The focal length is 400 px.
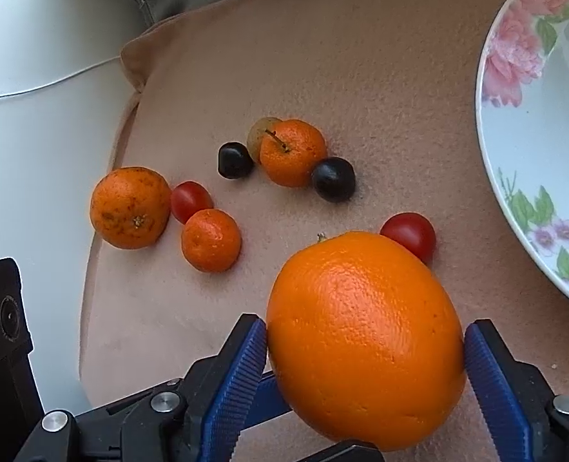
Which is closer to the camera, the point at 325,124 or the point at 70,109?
the point at 325,124

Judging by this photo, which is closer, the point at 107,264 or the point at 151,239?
the point at 151,239

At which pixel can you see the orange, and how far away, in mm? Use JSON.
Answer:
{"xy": [365, 339], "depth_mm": 101}

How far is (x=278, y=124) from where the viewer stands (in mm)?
215

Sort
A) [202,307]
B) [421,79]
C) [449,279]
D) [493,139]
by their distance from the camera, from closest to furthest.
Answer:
[493,139] → [449,279] → [421,79] → [202,307]

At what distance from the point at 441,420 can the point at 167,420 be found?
0.081m

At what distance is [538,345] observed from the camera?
12.5cm

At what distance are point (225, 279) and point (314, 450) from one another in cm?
12.5

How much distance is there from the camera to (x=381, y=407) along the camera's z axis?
3.94 inches

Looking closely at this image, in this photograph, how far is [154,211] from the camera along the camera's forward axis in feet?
1.048

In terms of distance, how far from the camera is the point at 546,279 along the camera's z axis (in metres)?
0.129

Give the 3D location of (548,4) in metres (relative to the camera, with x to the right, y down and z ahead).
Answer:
(0.108, -0.099, 0.122)

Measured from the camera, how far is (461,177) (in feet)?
0.537

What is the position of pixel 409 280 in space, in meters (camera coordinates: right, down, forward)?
(0.036, 0.015, 0.111)

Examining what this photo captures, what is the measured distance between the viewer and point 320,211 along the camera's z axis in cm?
21.8

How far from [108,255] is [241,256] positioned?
0.231 meters

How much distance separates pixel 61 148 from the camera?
399 mm

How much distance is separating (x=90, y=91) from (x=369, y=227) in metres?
0.381
